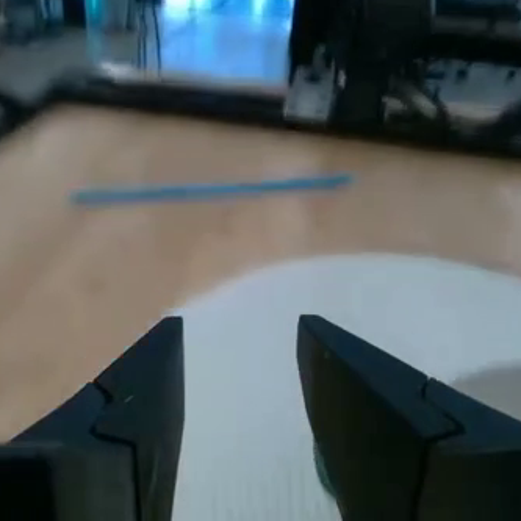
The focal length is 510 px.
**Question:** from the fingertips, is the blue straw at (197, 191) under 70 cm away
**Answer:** yes

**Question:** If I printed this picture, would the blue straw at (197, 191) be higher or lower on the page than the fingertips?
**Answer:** higher

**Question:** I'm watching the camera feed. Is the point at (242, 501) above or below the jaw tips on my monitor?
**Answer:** below

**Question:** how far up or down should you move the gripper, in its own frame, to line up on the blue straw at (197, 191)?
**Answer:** down 5.5 cm

